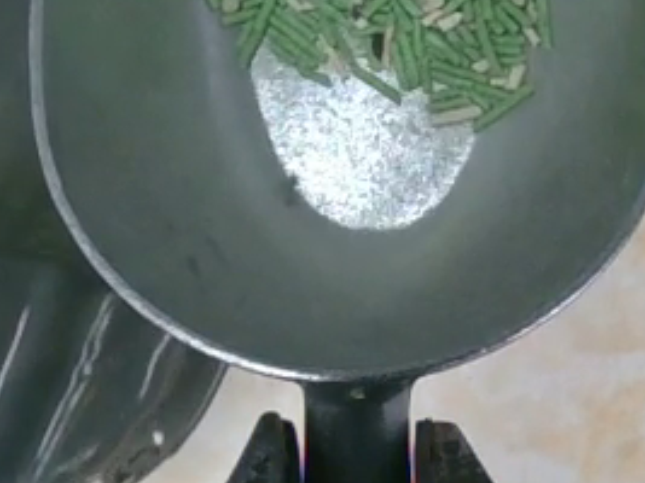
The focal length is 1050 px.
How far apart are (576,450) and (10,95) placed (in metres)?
0.224

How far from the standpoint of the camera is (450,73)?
0.482ft

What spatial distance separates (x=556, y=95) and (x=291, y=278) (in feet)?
0.144

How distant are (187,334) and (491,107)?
5.3 cm

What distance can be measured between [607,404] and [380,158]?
252mm

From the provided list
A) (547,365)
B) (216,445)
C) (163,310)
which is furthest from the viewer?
(547,365)

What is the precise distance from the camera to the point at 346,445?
125 millimetres

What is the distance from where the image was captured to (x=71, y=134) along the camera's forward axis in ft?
0.443

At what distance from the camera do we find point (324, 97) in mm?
150

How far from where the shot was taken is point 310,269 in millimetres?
145

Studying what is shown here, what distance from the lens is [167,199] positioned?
0.466 ft

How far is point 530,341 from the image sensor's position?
0.359 metres

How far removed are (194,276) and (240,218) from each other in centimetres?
1.3

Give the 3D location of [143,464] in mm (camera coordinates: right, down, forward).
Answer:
(-43, 54, 253)

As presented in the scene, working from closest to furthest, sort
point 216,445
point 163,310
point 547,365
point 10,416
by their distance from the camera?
point 163,310 → point 10,416 → point 216,445 → point 547,365

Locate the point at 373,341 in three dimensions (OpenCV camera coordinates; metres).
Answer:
(0.007, 0.013, 0.132)

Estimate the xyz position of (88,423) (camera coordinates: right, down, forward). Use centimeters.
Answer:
(-5.3, 4.1, 23.9)

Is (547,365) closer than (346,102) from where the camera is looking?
No

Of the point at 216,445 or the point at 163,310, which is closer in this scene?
the point at 163,310

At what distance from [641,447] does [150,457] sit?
203mm

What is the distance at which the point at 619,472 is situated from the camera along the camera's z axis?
376 millimetres

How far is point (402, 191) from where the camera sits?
0.148m

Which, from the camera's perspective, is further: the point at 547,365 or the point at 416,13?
the point at 547,365
